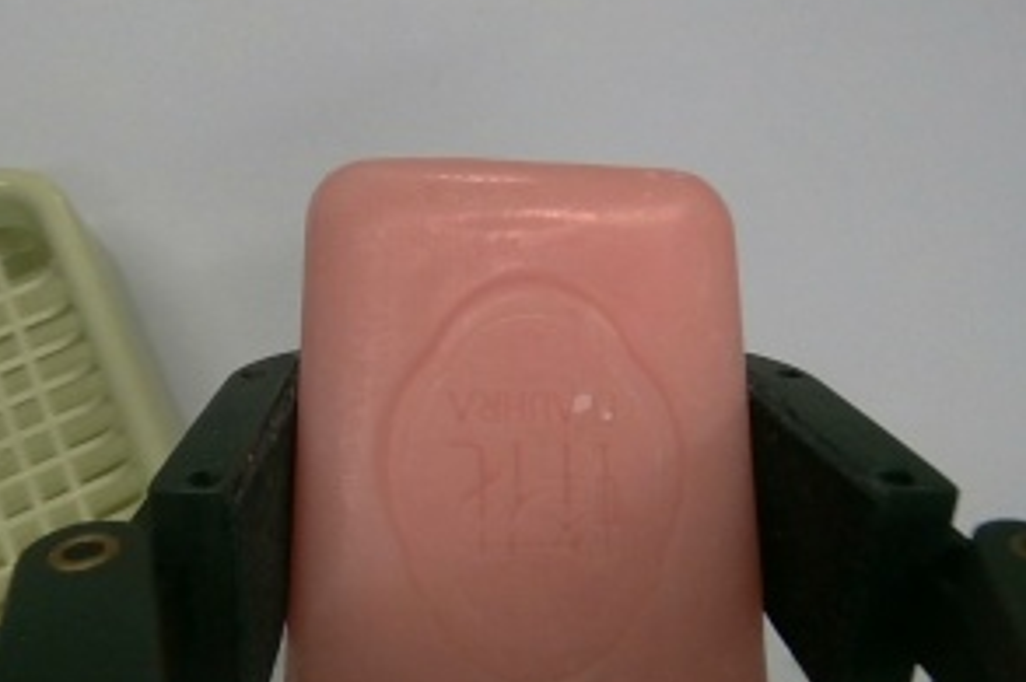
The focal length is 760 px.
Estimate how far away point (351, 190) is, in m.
0.09
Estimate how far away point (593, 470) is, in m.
0.08
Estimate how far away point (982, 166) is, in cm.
24.5
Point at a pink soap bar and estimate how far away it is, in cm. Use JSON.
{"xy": [527, 624], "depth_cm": 7.7}
